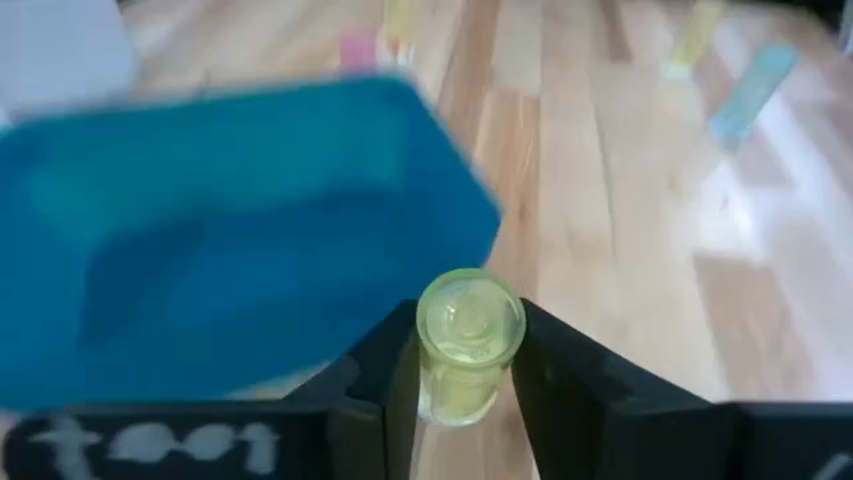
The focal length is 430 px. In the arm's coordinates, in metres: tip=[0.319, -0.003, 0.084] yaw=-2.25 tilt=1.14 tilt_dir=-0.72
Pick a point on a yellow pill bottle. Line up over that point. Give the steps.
Yellow pill bottle: at (467, 339)
Where the gripper would land: (470, 320)
Offset right in the image ≈ -0.003 m
Offset up in the image ≈ -0.015 m
Image right, in the arm's axes = (cos(yaw), sin(yaw)) = (cos(-2.25), sin(-2.25)) = (-0.628, -0.778)
Image up, in the arm's axes = (-sin(yaw), cos(yaw)) = (0.778, -0.628)
Move = offset right × image right + offset up × image up = -0.003 × (-0.628, -0.778) + (-0.015) × (0.778, -0.628) = (-0.010, 0.012) m
Target = tip + move = (0.319, -0.003) + (-0.010, 0.012) = (0.309, 0.009) m
Distance to move = √((-0.010)² + 0.012²) = 0.016 m
Lined up to begin with (within 0.02 m)? 0.016 < 0.02, so yes
